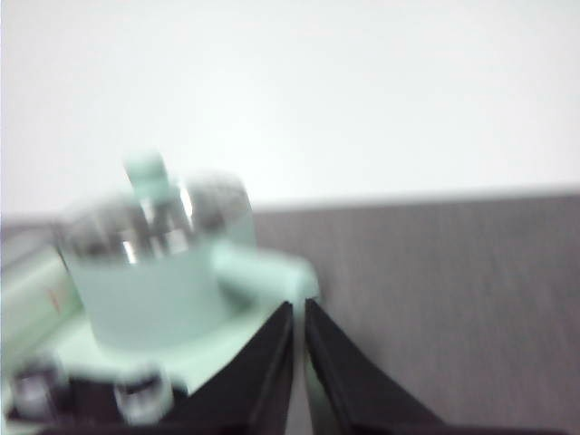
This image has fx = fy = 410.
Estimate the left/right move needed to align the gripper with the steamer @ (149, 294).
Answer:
For the steamer @ (149, 294): 4.3 in left.
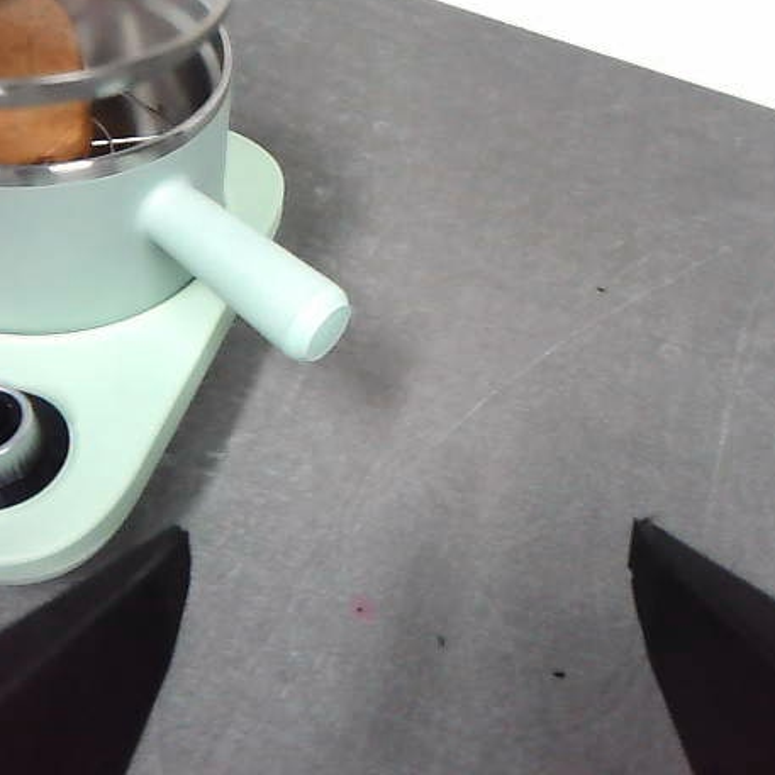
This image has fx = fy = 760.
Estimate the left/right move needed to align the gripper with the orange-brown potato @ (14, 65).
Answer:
For the orange-brown potato @ (14, 65): 5.8 in left.
